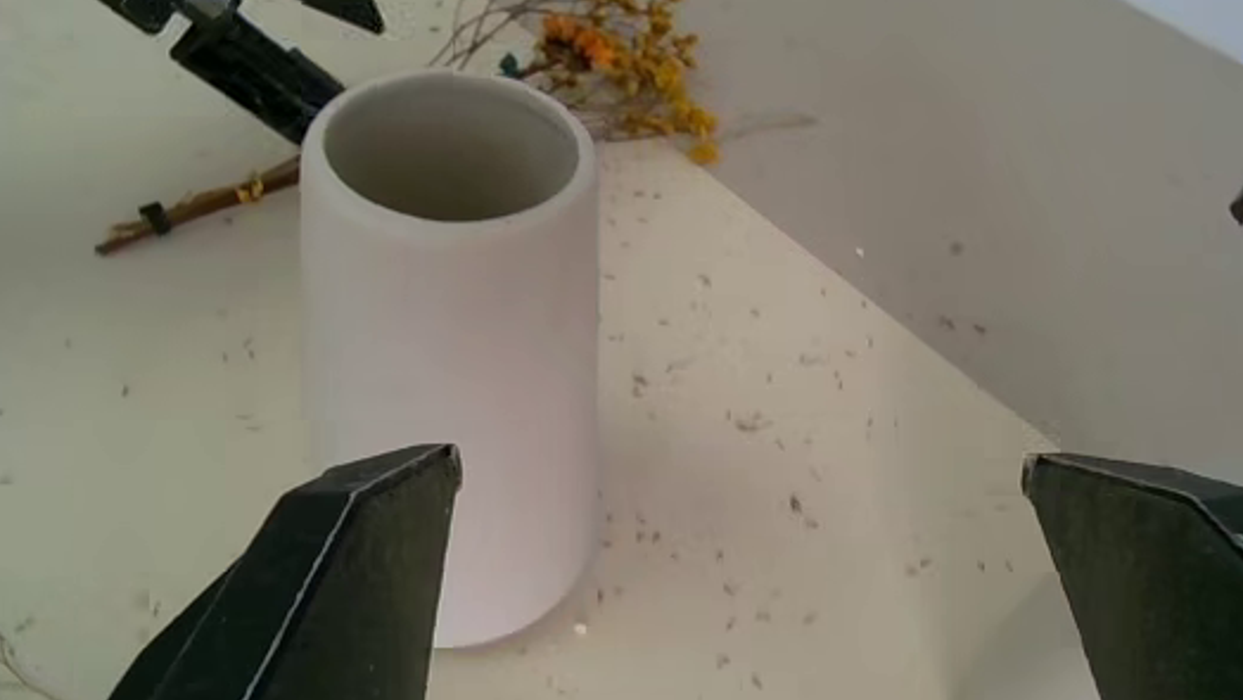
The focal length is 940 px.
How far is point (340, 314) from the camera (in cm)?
18.0
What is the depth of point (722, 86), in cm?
47.8
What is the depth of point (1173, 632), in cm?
7.8
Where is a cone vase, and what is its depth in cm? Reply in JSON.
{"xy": [451, 347], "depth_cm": 17.8}
